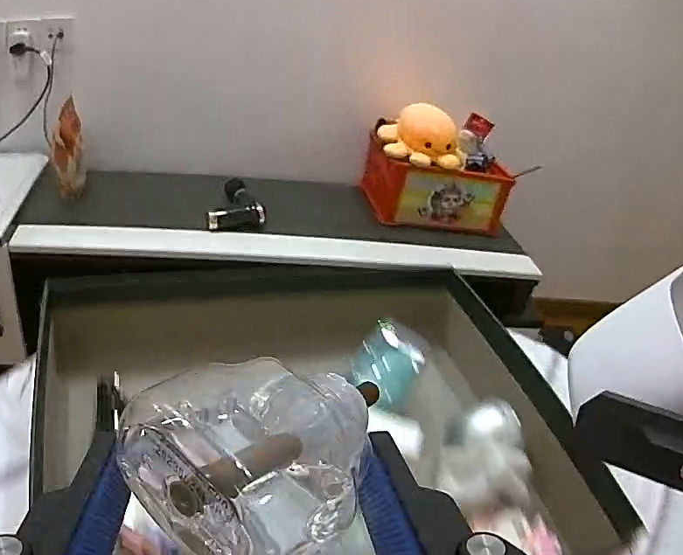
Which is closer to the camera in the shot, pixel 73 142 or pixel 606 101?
pixel 73 142

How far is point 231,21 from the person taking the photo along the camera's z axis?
111.0 cm

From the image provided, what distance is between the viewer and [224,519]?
84 millimetres

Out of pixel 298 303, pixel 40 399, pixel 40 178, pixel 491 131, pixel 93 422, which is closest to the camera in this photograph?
pixel 40 399

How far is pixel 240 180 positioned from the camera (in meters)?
1.230

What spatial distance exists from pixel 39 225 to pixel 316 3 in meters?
0.788

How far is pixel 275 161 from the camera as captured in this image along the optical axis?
1.327 m

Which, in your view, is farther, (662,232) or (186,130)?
(662,232)

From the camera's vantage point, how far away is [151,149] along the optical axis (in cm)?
122.9

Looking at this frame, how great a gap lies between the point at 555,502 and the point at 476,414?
2.93 inches

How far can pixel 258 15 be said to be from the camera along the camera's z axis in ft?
3.662

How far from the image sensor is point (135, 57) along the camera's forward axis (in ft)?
3.603

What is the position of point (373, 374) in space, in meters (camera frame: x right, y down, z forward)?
(0.018, 0.052, 0.288)

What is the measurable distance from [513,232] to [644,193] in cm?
55.2

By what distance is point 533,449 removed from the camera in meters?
0.302

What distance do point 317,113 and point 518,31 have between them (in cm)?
58.7

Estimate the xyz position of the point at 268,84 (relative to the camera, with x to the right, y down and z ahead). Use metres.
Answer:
(-0.159, -0.459, 1.215)

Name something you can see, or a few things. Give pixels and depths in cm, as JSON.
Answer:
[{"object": "shell", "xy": [654, 351], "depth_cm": 13.3}]
